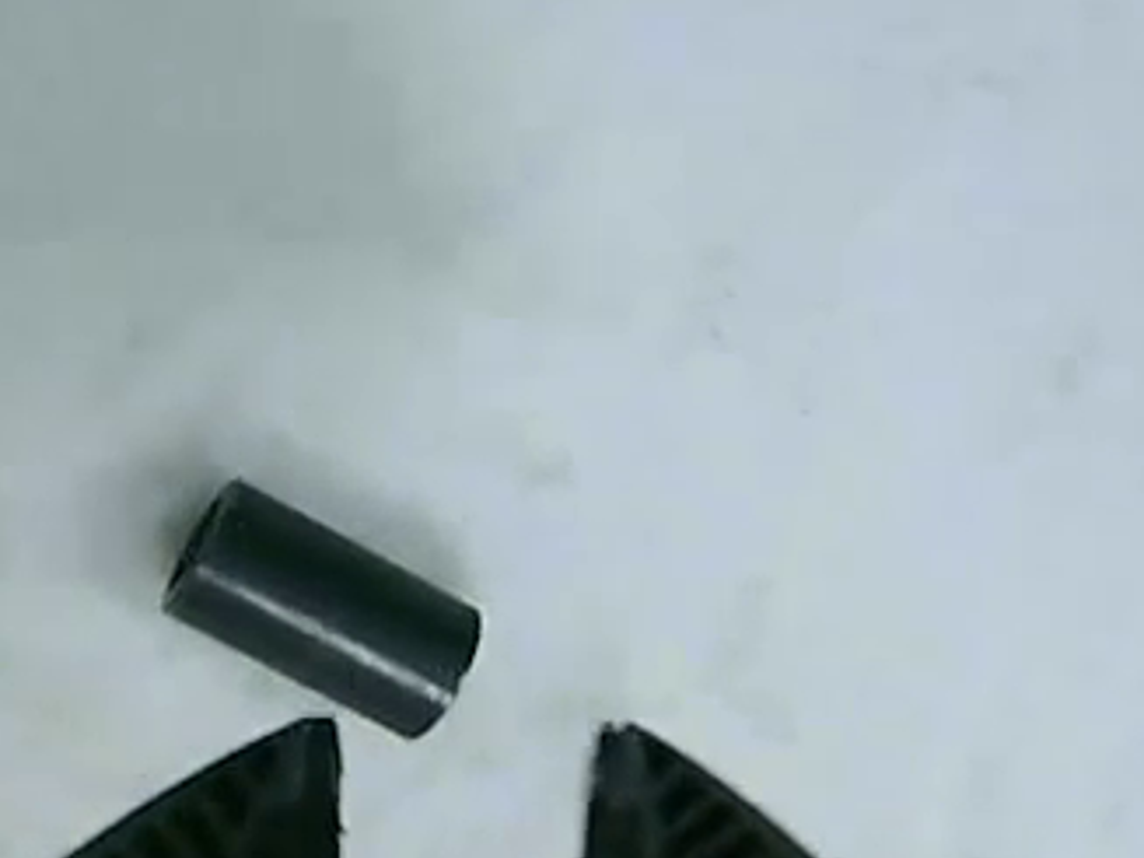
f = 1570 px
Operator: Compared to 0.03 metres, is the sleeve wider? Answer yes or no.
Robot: no
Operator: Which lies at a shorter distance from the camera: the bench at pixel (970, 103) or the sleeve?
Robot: the sleeve
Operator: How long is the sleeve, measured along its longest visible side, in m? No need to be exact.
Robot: 0.03 metres
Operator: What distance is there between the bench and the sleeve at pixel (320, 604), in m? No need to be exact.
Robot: 0.12 metres
